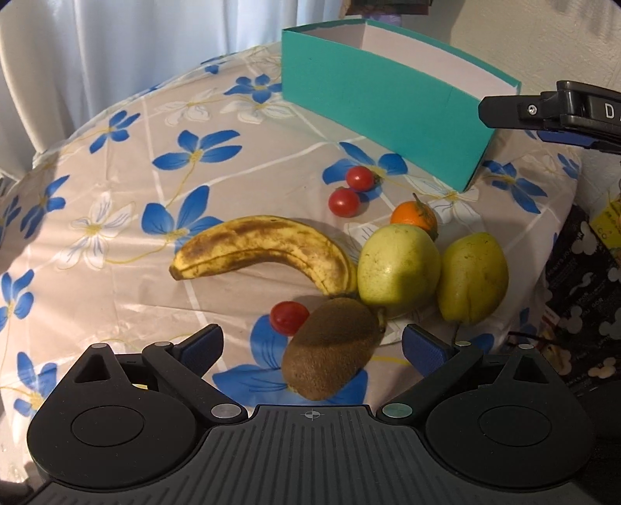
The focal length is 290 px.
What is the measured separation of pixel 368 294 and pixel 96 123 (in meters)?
0.53

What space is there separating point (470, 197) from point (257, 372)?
28.3 cm

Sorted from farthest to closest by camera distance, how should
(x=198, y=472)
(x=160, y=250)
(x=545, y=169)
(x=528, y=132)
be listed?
(x=528, y=132)
(x=545, y=169)
(x=160, y=250)
(x=198, y=472)

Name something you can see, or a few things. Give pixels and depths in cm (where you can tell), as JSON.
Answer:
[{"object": "spotted banana", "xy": [264, 249], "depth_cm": 21.2}, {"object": "teal box", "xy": [388, 117], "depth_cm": 29.4}, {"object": "dark printed bag", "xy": [582, 291]}, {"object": "tangerine", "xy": [413, 216], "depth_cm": 22.3}, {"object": "floral tablecloth", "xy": [155, 194], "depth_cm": 27.5}, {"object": "brown kiwi", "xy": [330, 350]}]

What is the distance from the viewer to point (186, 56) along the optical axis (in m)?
0.47

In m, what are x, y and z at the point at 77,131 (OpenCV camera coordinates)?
(-0.433, -0.232, 0.369)

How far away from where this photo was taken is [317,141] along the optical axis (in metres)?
0.33

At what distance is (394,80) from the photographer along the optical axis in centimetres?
25.4

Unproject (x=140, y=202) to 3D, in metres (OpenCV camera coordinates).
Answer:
(-0.181, -0.057, 0.268)

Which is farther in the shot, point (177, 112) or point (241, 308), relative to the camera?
point (177, 112)

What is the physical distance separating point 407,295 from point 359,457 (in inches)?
5.76

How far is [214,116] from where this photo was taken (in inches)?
14.02

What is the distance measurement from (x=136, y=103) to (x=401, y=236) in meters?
0.49

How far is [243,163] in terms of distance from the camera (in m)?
0.30

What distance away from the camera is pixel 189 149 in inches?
12.41

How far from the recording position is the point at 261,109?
14.38 inches

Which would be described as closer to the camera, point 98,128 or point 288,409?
point 288,409

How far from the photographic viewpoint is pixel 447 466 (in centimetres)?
4.0
